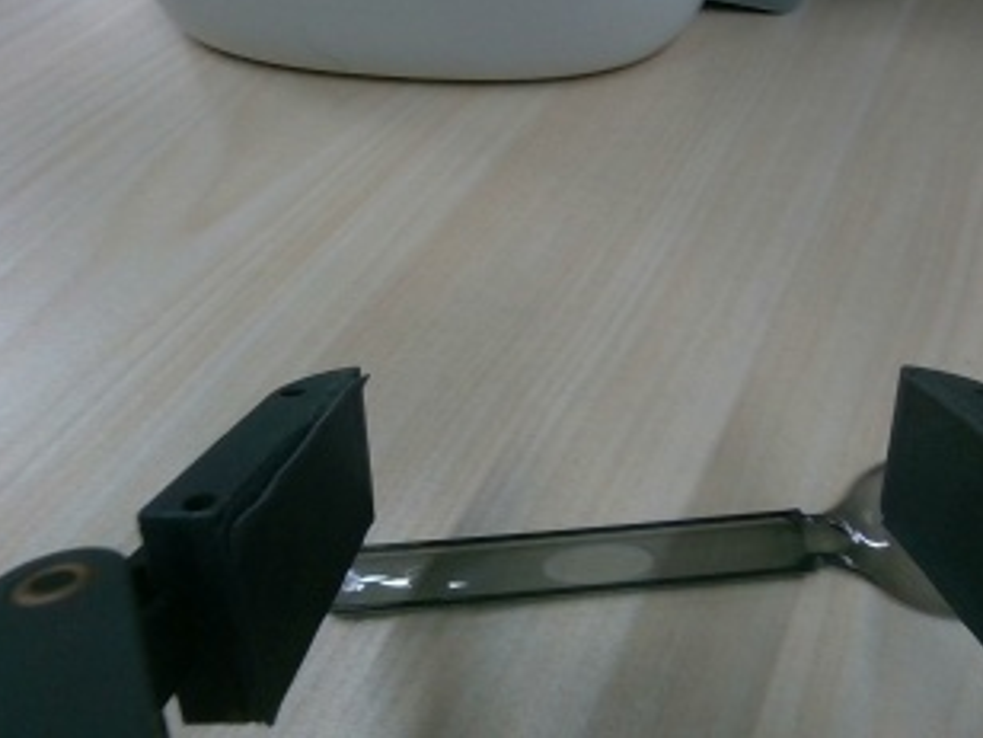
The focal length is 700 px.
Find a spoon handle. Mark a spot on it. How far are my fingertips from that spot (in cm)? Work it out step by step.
Where the fingertips would meet: at (633, 401), depth ≈ 11.4 cm
Spoon handle: at (426, 573), depth ≈ 12.3 cm
Forward = object depth - fingertip depth = 12.3 - 11.4 = 0.9 cm
Right of the fingertips ≈ -3.6 cm
Down from the fingertips ≈ 3.1 cm
Distance = √(forward² + right² + down²) = √(0.9² + (-3.6)² + 3.1²) = 4.8 cm
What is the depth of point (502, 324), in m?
0.154
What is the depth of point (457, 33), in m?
0.189
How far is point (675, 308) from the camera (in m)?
0.157
